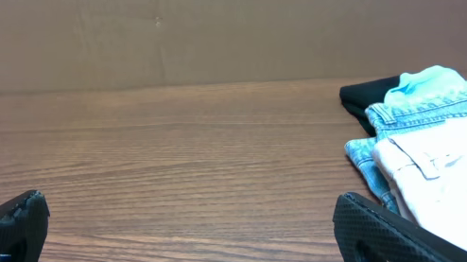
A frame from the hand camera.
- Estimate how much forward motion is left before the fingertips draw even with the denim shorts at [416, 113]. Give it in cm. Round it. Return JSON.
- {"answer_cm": 25}
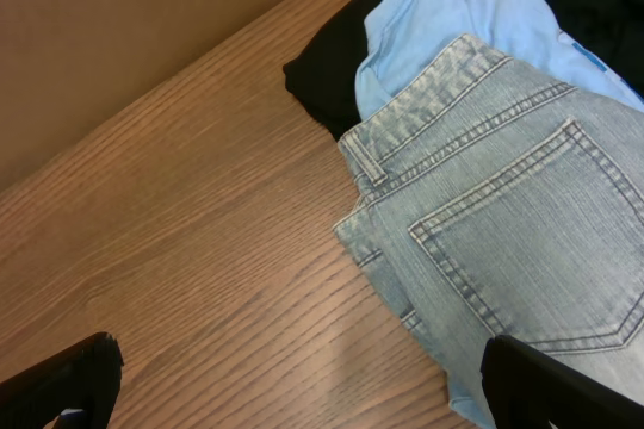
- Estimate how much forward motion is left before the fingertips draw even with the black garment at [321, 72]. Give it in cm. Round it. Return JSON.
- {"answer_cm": 29}
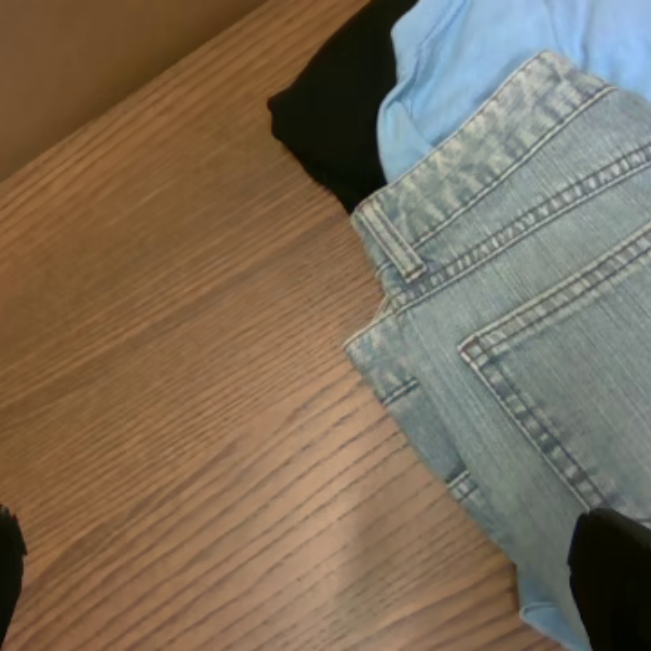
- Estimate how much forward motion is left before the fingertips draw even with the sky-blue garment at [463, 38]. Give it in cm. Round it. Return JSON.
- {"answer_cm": 28}
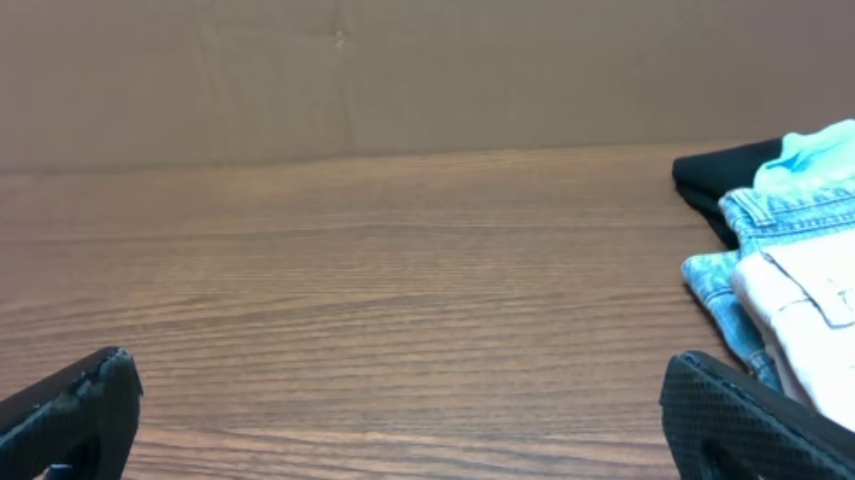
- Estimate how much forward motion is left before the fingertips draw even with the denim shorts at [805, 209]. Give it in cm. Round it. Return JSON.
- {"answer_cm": 25}
